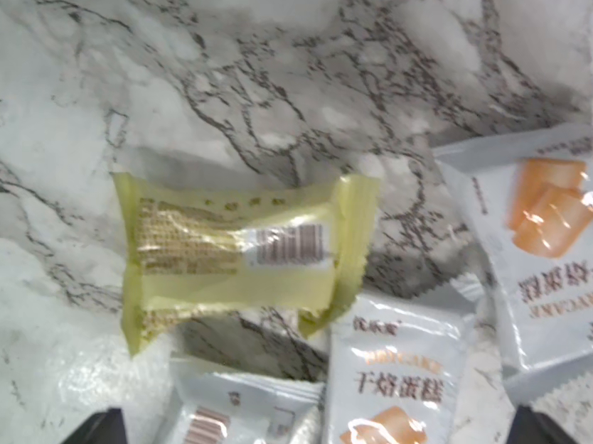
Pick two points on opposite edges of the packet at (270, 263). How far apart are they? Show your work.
Physical size ~ 7.3 cm
Edge pixels: (126, 263), (365, 263)
Size in the image = 365 - 126 = 239 px
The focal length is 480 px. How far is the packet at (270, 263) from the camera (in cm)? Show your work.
Distance from the camera = focal length * physical size / size in the image = 480 * 7.3 / 239 = 14.7 cm
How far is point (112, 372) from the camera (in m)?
0.168
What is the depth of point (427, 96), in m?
0.167
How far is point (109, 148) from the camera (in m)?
0.159
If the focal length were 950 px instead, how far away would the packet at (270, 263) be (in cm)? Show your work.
Distance from the camera = focal length * physical size / size in the image = 950 * 7.3 / 239 = 29.0 cm
